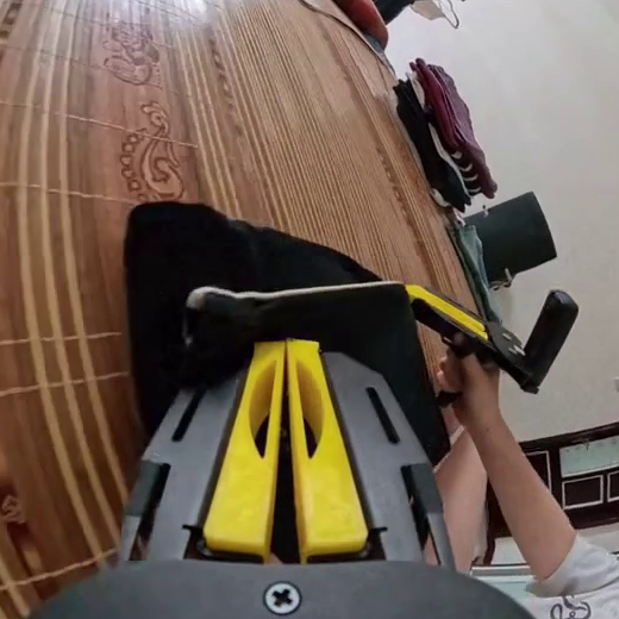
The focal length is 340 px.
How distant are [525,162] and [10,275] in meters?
4.078

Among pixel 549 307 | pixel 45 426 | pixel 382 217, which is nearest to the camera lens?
pixel 45 426

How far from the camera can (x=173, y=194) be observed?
268 mm

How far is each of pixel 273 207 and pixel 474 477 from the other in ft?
2.679

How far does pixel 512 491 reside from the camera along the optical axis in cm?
50.5

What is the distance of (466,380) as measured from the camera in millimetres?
543

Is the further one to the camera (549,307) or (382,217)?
(382,217)

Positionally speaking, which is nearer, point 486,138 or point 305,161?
point 305,161

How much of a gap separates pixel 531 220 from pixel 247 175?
9.872ft

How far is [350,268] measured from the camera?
384 millimetres

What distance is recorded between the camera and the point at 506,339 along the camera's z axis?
53.8 centimetres

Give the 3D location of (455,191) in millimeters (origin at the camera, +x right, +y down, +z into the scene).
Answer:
(565, -464, 1210)

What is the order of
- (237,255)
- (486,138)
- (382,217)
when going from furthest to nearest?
(486,138), (382,217), (237,255)

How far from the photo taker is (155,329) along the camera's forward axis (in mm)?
194

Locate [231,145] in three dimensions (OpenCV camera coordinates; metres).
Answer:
(-0.085, -0.187, 0.353)

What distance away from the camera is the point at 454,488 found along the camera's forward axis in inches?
28.63

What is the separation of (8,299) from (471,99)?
4278mm

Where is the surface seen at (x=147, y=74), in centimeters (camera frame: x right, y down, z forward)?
(-16.2, -25.1, 28.1)

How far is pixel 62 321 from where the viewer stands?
0.168m

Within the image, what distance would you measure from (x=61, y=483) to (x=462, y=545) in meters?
0.853

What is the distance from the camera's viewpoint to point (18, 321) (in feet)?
0.479

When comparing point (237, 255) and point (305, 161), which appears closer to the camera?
point (237, 255)

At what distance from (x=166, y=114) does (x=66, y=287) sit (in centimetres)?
21.2
